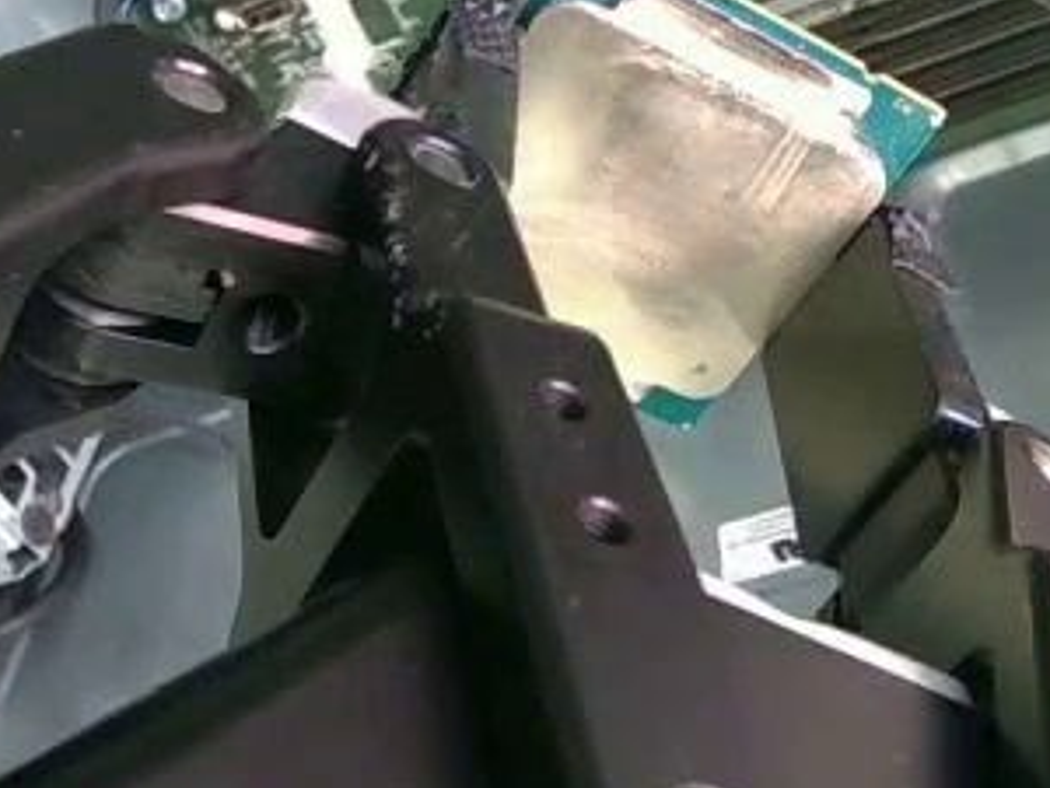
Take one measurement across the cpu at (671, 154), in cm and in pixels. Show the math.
Actual size ≈ 4.0 cm
Edge pixels: (525, 33), (815, 275)
Size in pixels = √((815 - 525)² + (275 - 33)²) = 378 px
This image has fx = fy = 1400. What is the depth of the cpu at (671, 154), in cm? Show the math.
Distance = focal length × actual size / size in pixels = 1400 × 4.0 / 378 = 14.8 cm
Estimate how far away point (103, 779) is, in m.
0.060
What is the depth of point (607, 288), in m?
0.153
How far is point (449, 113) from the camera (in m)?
0.126
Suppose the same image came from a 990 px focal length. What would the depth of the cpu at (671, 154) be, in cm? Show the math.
Distance = focal length × actual size / size in pixels = 990 × 4.0 / 378 = 10.5 cm
